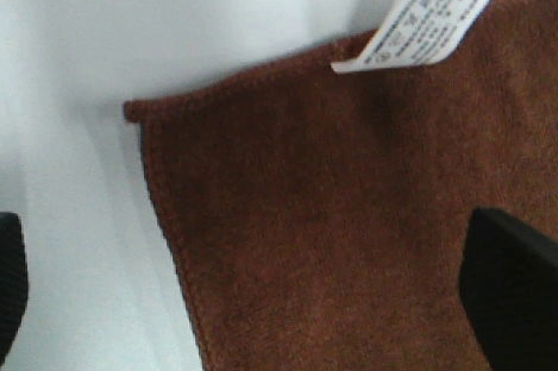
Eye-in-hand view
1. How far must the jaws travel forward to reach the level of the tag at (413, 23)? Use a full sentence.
The fingertips would come level with the tag at (413, 23) after a forward move of 3.1 cm.
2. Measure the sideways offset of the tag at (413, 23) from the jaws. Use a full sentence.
Taken left-right from the claw, the tag at (413, 23) is located 3.9 cm right.
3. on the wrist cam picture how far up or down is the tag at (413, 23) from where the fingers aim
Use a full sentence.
The vertical component of the tag at (413, 23)'s offset from the gripper axis, in the wrist image, is 4.1 cm up.
